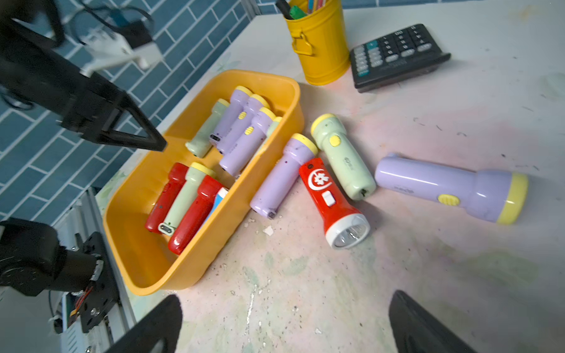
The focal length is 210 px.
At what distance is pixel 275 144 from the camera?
0.303 metres

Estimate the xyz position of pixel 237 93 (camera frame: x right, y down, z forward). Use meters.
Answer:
(-0.089, -0.152, 0.419)

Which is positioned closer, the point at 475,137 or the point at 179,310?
the point at 179,310

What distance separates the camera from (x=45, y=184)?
0.537 m

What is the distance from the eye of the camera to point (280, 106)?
15.78 inches

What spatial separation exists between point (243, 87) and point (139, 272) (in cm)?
34.0

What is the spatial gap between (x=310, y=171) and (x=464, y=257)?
0.594 ft

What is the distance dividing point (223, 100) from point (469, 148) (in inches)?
16.06

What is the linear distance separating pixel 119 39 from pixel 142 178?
0.241 meters

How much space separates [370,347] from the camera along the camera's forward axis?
204 millimetres

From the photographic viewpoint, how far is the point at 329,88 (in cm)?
40.1

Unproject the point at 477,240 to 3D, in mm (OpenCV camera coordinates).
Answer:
(193, 60, 212)

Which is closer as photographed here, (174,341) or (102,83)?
(174,341)

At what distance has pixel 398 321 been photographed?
0.284ft

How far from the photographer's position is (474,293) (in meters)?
0.195

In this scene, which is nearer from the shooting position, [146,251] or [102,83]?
[102,83]

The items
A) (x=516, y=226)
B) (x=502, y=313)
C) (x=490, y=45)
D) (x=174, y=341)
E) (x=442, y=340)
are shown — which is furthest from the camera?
(x=490, y=45)

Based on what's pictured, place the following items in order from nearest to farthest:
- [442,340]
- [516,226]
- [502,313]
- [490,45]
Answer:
[442,340] → [502,313] → [516,226] → [490,45]

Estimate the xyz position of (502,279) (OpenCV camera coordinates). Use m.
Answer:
(0.198, 0.086, 0.192)

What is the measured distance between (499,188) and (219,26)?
2.613ft

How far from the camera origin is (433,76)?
12.83 inches

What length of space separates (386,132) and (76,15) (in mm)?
693

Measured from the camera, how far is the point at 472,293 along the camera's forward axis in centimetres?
19.5
